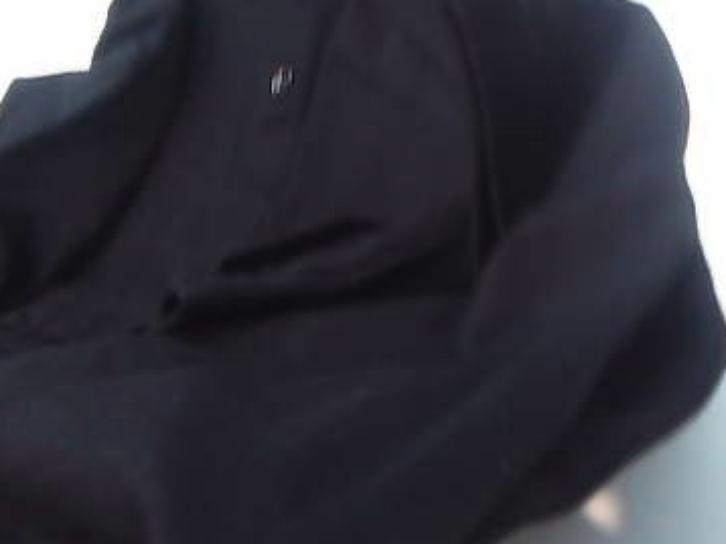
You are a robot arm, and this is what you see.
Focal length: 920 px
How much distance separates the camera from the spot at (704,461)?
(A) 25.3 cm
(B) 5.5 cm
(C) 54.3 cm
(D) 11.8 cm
A
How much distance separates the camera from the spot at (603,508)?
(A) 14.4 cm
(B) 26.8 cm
B
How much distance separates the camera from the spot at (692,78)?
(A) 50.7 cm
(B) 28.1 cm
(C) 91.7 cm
B
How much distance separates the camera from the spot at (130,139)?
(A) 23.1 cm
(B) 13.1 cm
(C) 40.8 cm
C
